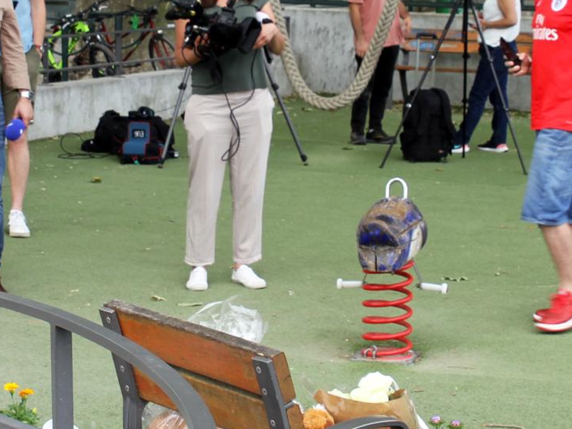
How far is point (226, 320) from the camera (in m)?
5.125
